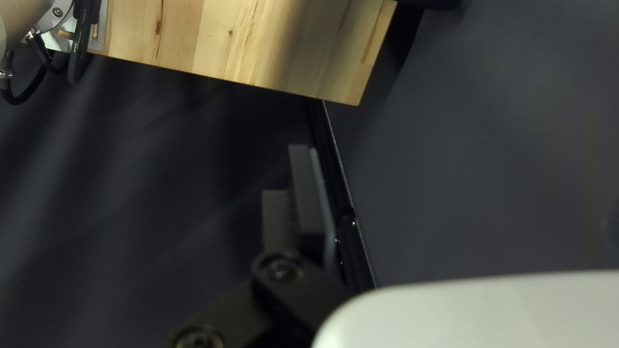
Operator: Determine whether the spot at pixel x=540, y=231 or the spot at pixel x=273, y=302 is closer to the camera.
Robot: spot at pixel x=273, y=302
Operator: What is the depth value of the spot at pixel x=480, y=221 in centimetres? Digits only.
Robot: 58.1
Operator: How far does the spot at pixel x=288, y=215 lie from the point of view of this shot in centimetres? Digits only.
Robot: 12.5
Operator: Which is further into the scene, the spot at pixel x=289, y=109 or the spot at pixel x=281, y=15?
Robot: spot at pixel x=289, y=109
Operator: What's the range from the camera to the spot at pixel x=454, y=191 in centimetres? Digits only.
Robot: 63.0
